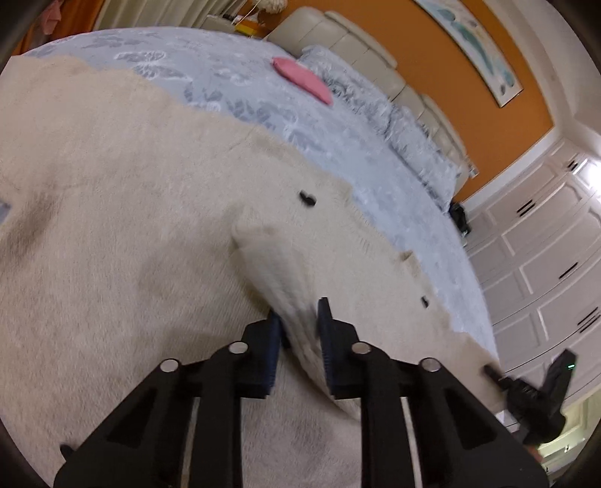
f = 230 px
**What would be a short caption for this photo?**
Gripper handling cream fabric on a bed

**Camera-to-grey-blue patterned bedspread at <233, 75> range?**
Roughly 33.2 cm.

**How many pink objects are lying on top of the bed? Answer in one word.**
One

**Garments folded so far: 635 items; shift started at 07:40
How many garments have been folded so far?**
So far, 635 garments have been folded.

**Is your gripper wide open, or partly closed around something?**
Partly closed, around a fold of fabric

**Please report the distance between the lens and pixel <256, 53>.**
I'd estimate 57.6 cm.

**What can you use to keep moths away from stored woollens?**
Cedar blocks or lavender sachets

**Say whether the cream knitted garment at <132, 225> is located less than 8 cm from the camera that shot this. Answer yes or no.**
no

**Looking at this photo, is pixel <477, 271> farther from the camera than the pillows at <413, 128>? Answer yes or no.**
yes

